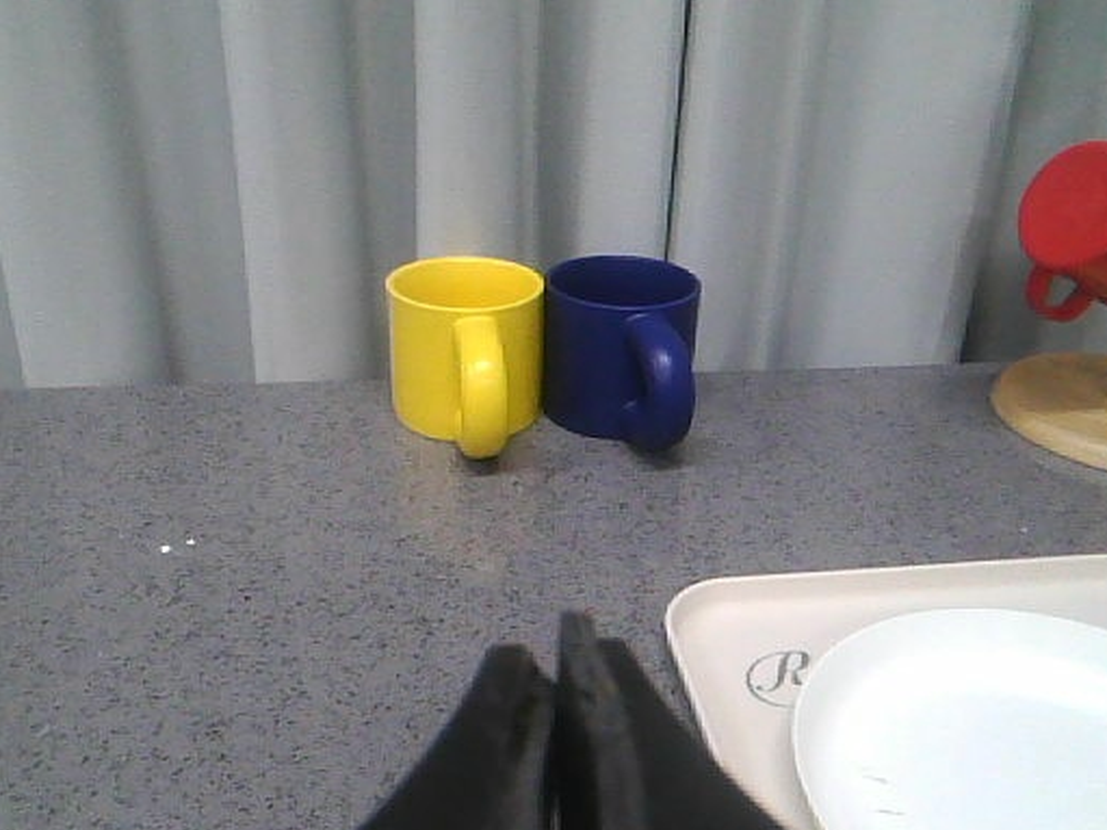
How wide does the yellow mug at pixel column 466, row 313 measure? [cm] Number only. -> 8.4
